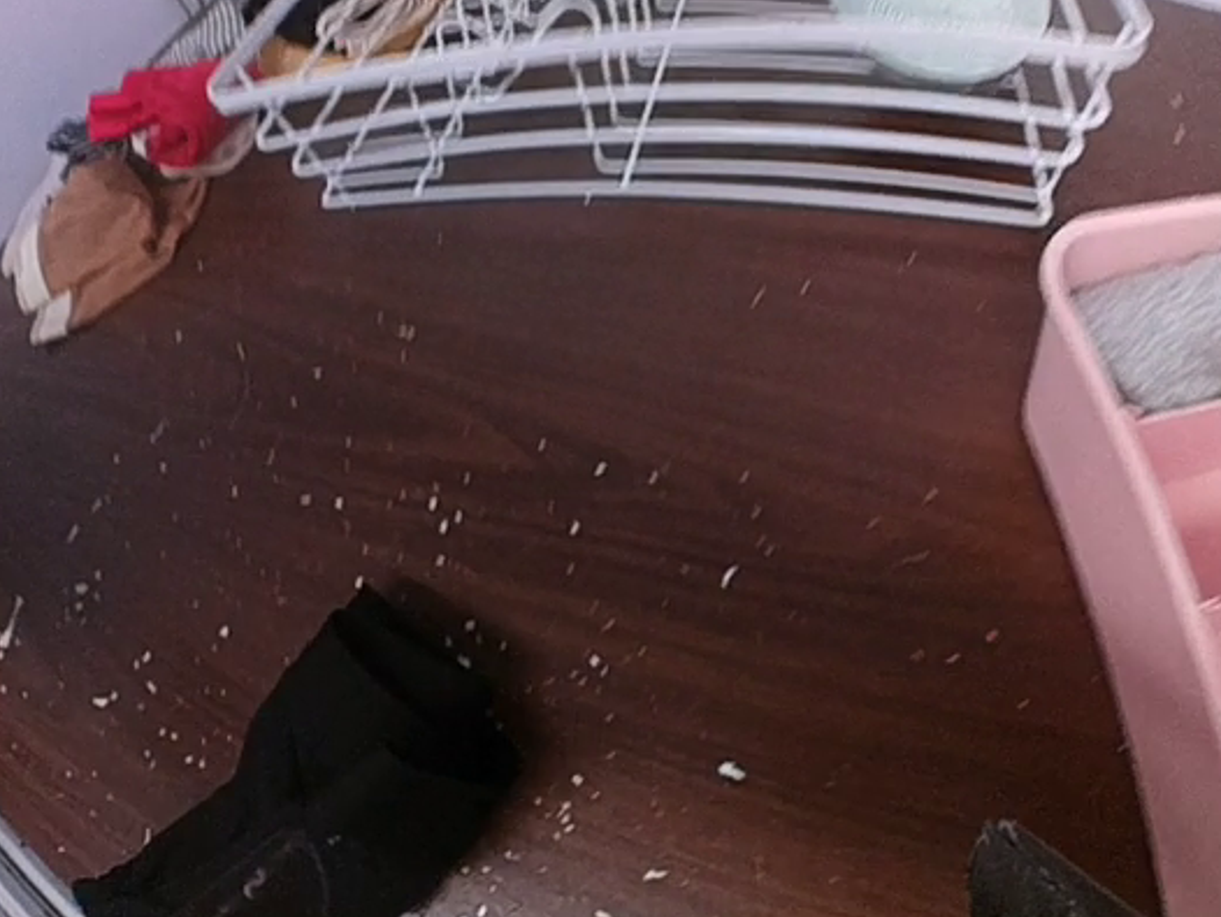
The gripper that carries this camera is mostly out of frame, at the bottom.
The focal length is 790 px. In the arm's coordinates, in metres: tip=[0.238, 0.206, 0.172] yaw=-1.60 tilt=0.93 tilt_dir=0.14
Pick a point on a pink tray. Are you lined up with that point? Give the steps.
Pink tray: at (1113, 583)
Spot straight below the gripper: (752, 865)
Error right in the image ~ 0.121 m
Error up in the image ~ 0.072 m
Image right, in the arm's axes = (cos(yaw), sin(yaw)) = (cos(-1.60), sin(-1.60)) = (-0.029, -1.000)
Image up, in the arm's axes = (-sin(yaw), cos(yaw)) = (1.000, -0.029)
Move = error right * image right + error up * image up = 0.121 * (-0.029, -1.000) + 0.072 * (1.000, -0.029) = (0.068, -0.123) m
New position = tip + move = (0.238, 0.206) + (0.068, -0.123) = (0.306, 0.083) m
Length of the move = sqrt(0.068**2 + (-0.123)**2) = 0.141 m
Lined up (within 0.02 m)? 0.141 >= 0.02, so no
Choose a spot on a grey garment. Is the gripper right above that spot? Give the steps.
Grey garment: at (1210, 312)
Spot straight below the gripper: (752, 865)
Error right in the image ~ 0.164 m
Error up in the image ~ 0.139 m
Image right, in the arm's axes = (cos(yaw), sin(yaw)) = (cos(-1.60), sin(-1.60)) = (-0.029, -1.000)
Image up, in the arm's axes = (-sin(yaw), cos(yaw)) = (1.000, -0.029)
Move = error right * image right + error up * image up = 0.164 * (-0.029, -1.000) + 0.139 * (1.000, -0.029) = (0.134, -0.168) m
New position = tip + move = (0.238, 0.206) + (0.134, -0.168) = (0.372, 0.038) m
Length of the move = sqrt(0.134**2 + (-0.168)**2) = 0.215 m
Lined up (within 0.02 m)? 0.215 >= 0.02, so no
